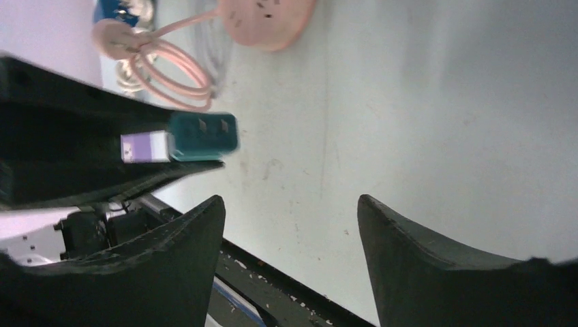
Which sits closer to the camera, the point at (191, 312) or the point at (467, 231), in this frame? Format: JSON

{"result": "point at (191, 312)"}

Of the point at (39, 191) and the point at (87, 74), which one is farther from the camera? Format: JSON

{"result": "point at (87, 74)"}

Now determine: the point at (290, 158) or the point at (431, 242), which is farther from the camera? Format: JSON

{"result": "point at (290, 158)"}

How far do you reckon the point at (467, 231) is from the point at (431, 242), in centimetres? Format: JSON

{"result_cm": 11.9}

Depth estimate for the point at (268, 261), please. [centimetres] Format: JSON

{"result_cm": 32.7}

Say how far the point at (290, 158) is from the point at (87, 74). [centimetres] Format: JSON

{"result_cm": 69.7}

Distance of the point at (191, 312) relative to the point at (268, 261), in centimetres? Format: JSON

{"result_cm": 23.2}

